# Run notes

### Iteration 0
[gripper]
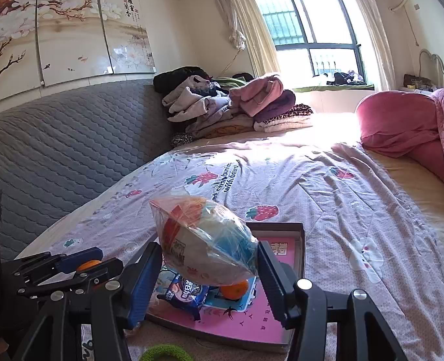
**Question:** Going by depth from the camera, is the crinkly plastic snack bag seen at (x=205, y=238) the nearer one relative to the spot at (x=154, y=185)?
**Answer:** yes

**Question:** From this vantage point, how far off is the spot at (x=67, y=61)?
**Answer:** From where the picture was taken, the spot at (x=67, y=61) is about 81.3 centimeters away.

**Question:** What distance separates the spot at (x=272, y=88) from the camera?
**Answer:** The distance from the camera to the spot at (x=272, y=88) is 106.8 centimeters.

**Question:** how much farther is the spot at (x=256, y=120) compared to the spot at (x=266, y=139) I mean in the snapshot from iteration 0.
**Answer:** Along the depth axis, the spot at (x=256, y=120) lies beyond the spot at (x=266, y=139) by 24.0 centimeters.


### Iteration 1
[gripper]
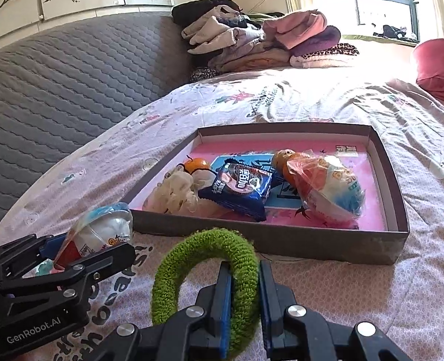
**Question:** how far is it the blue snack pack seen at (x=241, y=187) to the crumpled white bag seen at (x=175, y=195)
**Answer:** The real-world distance between the blue snack pack seen at (x=241, y=187) and the crumpled white bag seen at (x=175, y=195) is approximately 6.6 centimeters.

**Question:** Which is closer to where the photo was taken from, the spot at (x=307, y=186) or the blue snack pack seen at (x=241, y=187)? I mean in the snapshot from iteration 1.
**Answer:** Of the spot at (x=307, y=186) and the blue snack pack seen at (x=241, y=187), the shallower in depth is the spot at (x=307, y=186).

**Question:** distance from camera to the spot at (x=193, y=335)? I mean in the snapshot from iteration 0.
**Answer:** The depth of the spot at (x=193, y=335) is 19.9 centimeters.

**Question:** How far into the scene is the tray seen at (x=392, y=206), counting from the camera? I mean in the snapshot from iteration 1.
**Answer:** The distance between the camera and the tray seen at (x=392, y=206) comes out to 16.7 centimeters.

